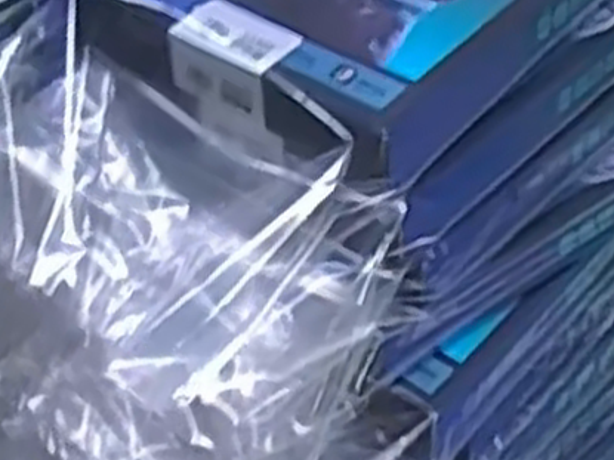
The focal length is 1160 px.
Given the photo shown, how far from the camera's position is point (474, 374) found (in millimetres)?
277

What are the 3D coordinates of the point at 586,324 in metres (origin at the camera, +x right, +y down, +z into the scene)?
(0.075, 0.025, 0.308)

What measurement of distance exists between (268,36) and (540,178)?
0.073 m

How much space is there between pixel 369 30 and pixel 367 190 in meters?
0.040

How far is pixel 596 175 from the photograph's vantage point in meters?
0.287

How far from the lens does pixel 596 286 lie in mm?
305

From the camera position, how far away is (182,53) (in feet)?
0.846

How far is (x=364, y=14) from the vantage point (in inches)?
9.94

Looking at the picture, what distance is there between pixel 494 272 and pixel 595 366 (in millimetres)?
65

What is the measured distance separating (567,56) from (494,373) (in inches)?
3.10

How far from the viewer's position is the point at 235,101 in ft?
0.834

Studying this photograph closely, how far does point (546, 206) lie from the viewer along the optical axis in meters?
0.279

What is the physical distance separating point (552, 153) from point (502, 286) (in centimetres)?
3.4

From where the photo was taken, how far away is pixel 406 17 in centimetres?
25.1

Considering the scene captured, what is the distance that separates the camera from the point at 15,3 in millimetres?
273

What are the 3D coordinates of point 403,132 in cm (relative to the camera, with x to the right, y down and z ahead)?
(1.9, -2.0, 23.0)

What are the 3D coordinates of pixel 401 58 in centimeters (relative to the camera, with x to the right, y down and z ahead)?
(2.0, -3.6, 23.9)
